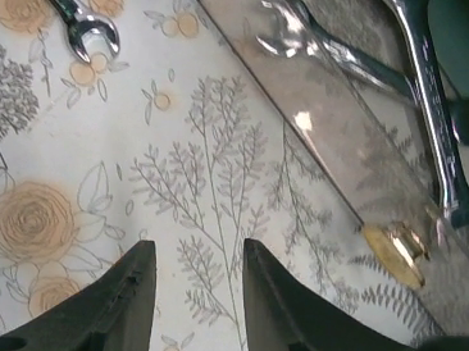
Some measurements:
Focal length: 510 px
my fingertips and the silver open-ended wrench near 81,22, less than 40 centimeters apart?
A) No
B) Yes
=> B)
